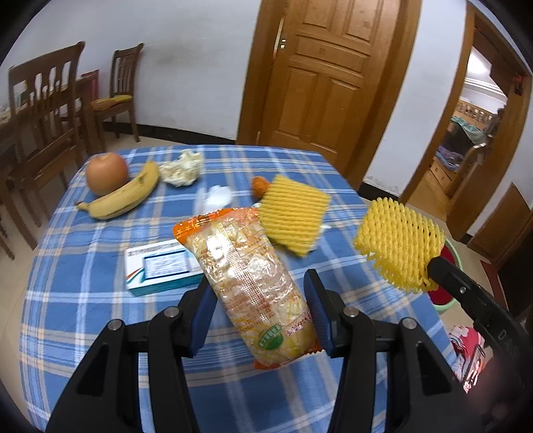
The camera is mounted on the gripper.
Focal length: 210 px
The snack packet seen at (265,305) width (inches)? 1.5 in.
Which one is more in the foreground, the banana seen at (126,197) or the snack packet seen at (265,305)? The snack packet.
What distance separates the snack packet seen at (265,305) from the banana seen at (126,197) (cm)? 23.1 cm.
